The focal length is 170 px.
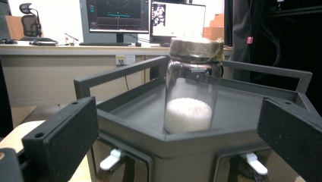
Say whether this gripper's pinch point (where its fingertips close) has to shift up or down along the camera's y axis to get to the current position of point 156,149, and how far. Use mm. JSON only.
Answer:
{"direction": "down", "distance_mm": 47}

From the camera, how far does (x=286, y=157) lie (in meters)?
0.08

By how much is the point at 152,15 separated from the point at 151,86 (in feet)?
5.27

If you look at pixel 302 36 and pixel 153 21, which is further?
pixel 153 21

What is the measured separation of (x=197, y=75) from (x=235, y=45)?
1.51 metres

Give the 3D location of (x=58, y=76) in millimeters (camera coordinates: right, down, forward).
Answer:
(-884, -125, 1410)

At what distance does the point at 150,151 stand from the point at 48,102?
5.342ft

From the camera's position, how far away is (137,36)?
75.06 inches

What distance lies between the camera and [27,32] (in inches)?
92.57

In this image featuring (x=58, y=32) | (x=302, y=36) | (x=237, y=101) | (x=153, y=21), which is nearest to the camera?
(x=237, y=101)

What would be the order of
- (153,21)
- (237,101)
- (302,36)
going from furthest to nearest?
(153,21) > (302,36) > (237,101)

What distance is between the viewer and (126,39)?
1911mm

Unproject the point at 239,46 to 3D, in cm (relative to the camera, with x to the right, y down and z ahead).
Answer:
(70.3, -40.2, 147.1)

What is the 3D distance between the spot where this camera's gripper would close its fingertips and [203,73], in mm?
92

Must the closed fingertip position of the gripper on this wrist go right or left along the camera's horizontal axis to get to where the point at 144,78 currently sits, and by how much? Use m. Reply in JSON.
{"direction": "left", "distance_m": 0.171}

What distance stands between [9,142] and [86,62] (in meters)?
1.15

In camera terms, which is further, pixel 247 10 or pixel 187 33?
pixel 187 33

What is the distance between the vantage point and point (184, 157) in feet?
0.52

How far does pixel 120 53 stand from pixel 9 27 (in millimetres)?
2160

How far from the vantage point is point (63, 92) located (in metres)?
1.46

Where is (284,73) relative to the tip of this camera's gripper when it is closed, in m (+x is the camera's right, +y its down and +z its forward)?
(0.232, -0.043, 0.207)

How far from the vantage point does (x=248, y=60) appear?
1445 mm

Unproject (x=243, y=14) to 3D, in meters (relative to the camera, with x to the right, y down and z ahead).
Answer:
(0.697, -0.650, 1.387)

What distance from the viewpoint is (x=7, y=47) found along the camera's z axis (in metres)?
1.23

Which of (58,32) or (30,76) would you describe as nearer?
(30,76)

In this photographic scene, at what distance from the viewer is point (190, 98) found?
0.656ft

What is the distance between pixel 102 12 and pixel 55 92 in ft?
2.98
